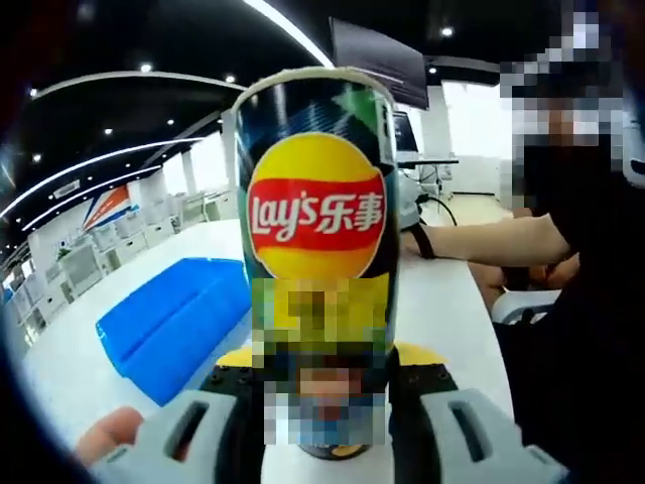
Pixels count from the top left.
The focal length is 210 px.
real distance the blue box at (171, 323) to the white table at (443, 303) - 32.5 centimeters
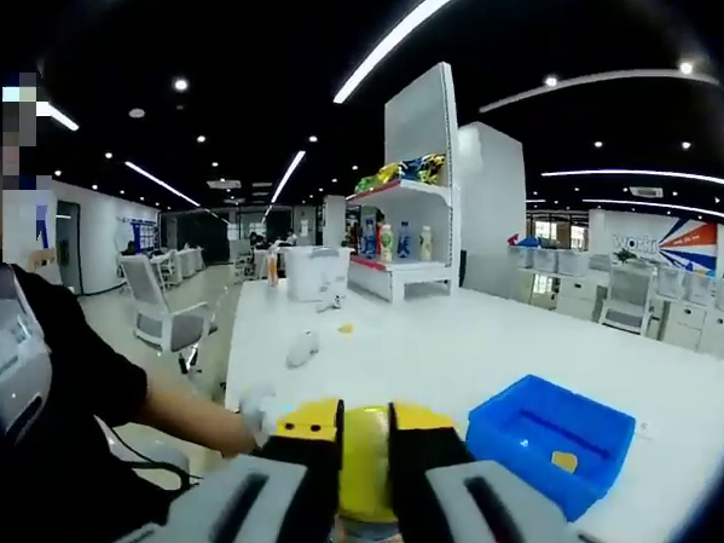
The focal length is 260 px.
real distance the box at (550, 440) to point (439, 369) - 31.1 centimeters
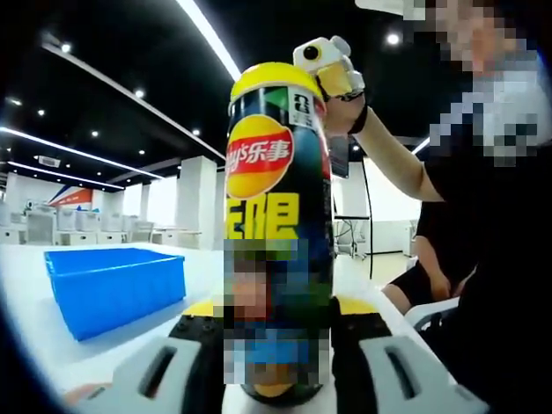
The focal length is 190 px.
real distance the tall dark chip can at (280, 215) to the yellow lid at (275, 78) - 8.7 centimeters
